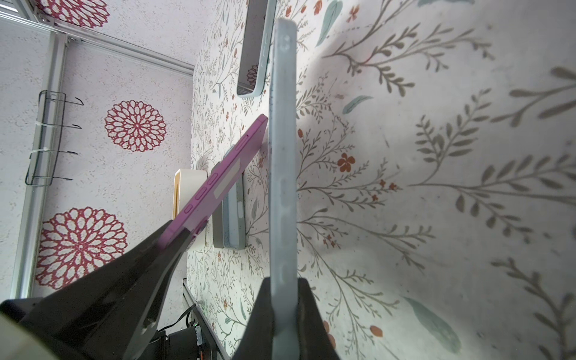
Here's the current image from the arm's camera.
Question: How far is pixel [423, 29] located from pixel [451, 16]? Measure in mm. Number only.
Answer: 12

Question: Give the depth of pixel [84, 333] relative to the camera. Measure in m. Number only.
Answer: 0.106

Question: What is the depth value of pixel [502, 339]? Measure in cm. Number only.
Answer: 8.0

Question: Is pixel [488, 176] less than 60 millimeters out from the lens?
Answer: No

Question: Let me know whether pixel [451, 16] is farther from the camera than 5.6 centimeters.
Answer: Yes

